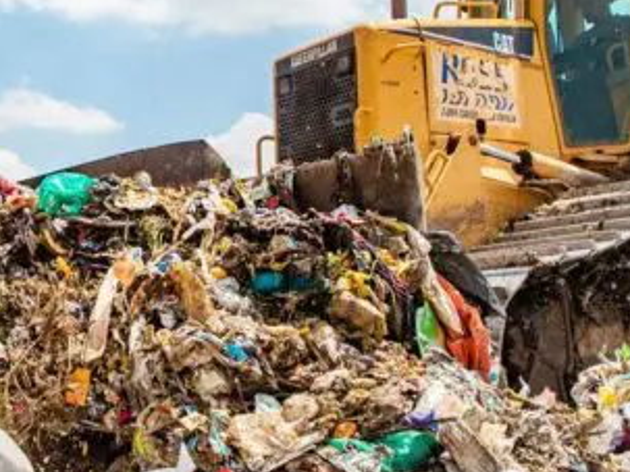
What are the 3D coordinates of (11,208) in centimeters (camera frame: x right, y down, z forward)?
(-148, -13, 471)

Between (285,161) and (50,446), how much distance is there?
304 cm

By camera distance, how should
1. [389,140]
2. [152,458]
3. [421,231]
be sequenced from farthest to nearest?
[389,140], [421,231], [152,458]

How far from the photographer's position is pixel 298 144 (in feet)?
20.6

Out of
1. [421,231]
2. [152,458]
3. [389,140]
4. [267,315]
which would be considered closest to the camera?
[152,458]

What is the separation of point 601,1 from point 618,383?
2.96 m

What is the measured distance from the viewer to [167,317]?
12.4ft

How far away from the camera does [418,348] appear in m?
4.10

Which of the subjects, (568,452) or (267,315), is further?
(267,315)

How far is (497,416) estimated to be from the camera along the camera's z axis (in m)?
3.38

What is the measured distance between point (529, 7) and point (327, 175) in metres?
2.12

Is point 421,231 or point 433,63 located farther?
point 433,63

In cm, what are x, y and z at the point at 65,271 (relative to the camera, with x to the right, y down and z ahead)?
(-109, 16, 428)

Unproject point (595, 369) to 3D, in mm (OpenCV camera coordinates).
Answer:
(1292, 626, 5010)

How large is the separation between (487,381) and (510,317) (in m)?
0.86

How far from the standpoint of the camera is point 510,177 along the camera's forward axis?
20.1 feet

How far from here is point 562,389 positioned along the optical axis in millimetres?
5227

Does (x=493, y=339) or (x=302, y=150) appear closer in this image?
(x=493, y=339)

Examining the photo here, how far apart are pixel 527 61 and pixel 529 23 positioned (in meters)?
0.24

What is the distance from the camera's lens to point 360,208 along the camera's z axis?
507 centimetres

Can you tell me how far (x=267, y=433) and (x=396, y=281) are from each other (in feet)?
4.27

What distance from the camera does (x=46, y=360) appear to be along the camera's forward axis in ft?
12.3

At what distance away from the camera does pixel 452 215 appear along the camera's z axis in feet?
18.6
